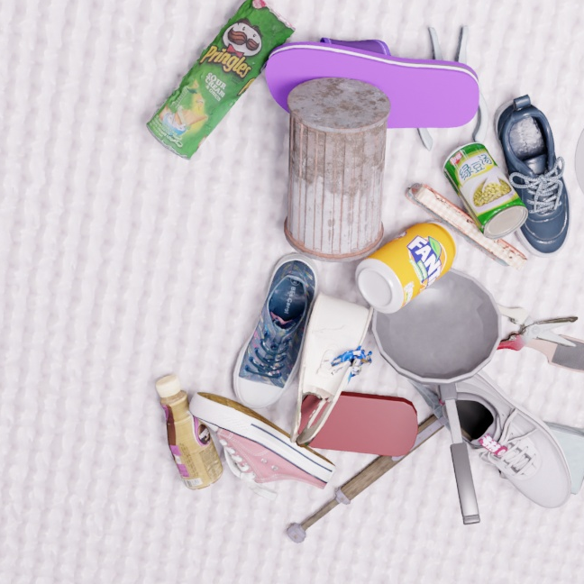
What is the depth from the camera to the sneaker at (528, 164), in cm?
112.0
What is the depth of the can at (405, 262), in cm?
110.1
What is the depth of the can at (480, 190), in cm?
109.5
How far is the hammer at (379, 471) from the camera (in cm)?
124.6
